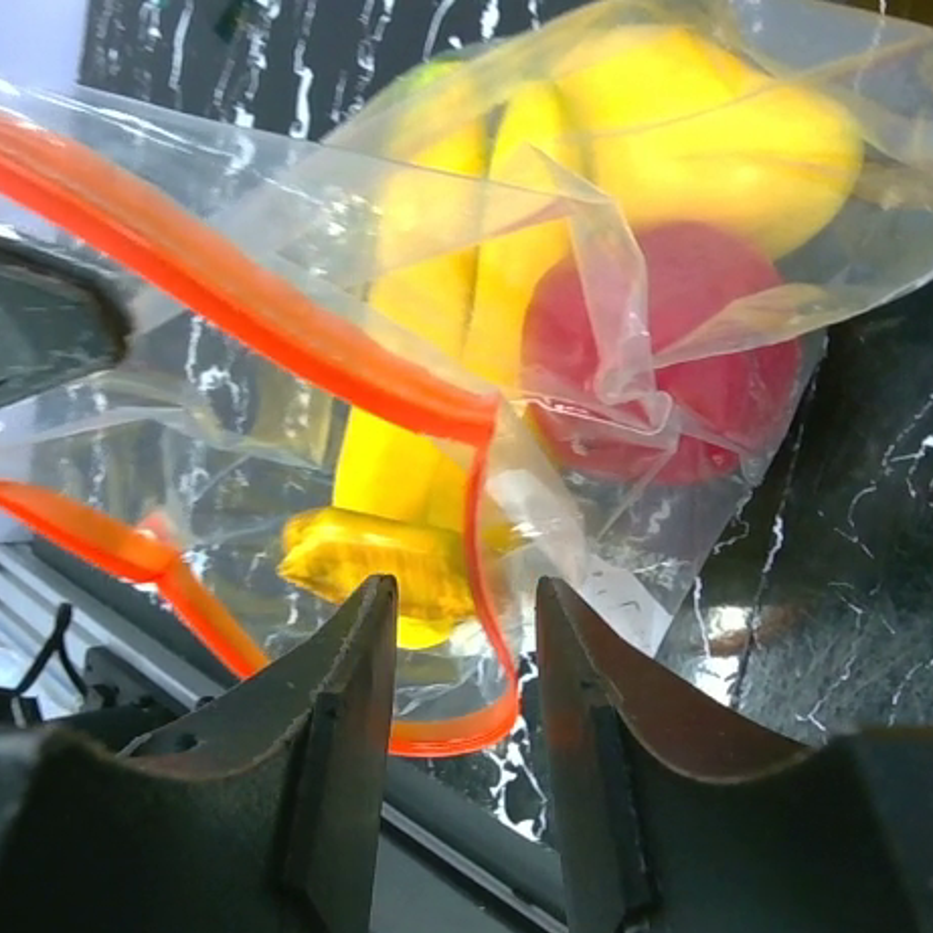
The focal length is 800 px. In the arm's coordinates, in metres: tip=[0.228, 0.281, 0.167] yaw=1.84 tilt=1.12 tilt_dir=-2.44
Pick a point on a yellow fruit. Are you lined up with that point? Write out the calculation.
Yellow fruit: pixel (745, 152)
Going straight down, the gripper lands at: (767, 580)
Offset right in the picture ≈ 0.021 m (as if seen from straight overhead; perspective puts the point's pixel left of the landing spot)
Offset up in the picture ≈ 0.119 m
Picture right, in the arm's axes = (cos(yaw), sin(yaw)) = (cos(1.84), sin(1.84)) = (-0.266, 0.964)
Picture up, in the arm's axes = (-sin(yaw), cos(yaw)) = (-0.964, -0.266)
Move = offset right × picture right + offset up × picture up = 0.021 × (-0.266, 0.964) + 0.119 × (-0.964, -0.266) = (-0.120, -0.011) m
Target = tip + move = (0.228, 0.281) + (-0.120, -0.011) = (0.108, 0.270) m
Distance to move = √((-0.120)² + (-0.011)²) = 0.121 m
Lined up (within 0.02 m)? 0.121 ≥ 0.02, so no
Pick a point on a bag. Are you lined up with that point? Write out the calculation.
Bag: pixel (575, 328)
Going straight down, the gripper lands at: (767, 580)
Offset right in the picture ≈ -0.006 m
Offset up in the picture ≈ 0.064 m
Picture right, in the arm's axes = (cos(yaw), sin(yaw)) = (cos(1.84), sin(1.84)) = (-0.266, 0.964)
Picture up, in the arm's axes = (-sin(yaw), cos(yaw)) = (-0.964, -0.266)
Move = offset right × picture right + offset up × picture up = -0.006 × (-0.266, 0.964) + 0.064 × (-0.964, -0.266) = (-0.060, -0.023) m
Target = tip + move = (0.228, 0.281) + (-0.060, -0.023) = (0.168, 0.258) m
Distance to move = √((-0.060)² + (-0.023)²) = 0.064 m
Lined up (within 0.02 m)? 0.064 ≥ 0.02, so no
